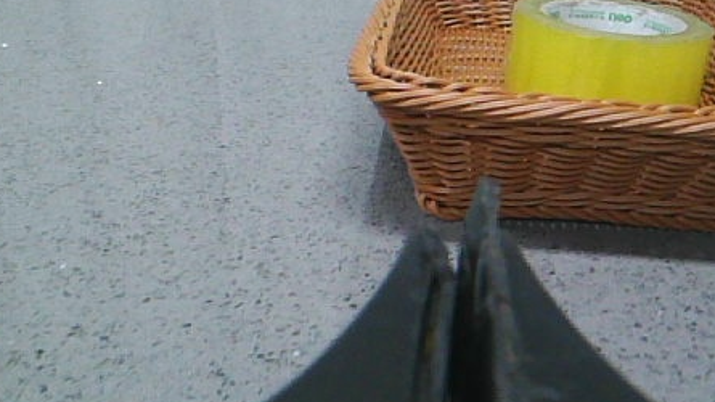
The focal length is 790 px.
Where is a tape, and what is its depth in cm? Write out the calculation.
Pixel: (592, 47)
Edge pixels: (512, 39), (707, 58)
Span in pixels = √((707 − 512)² + (58 − 39)²) = 196 px
Actual span ≈ 10.4 cm
Depth = focal length × actual span ÷ span in pixels = 790 × 10.4 ÷ 196 = 41.9 cm
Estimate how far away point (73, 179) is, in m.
0.349
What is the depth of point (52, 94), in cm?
44.3
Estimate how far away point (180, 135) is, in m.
0.402
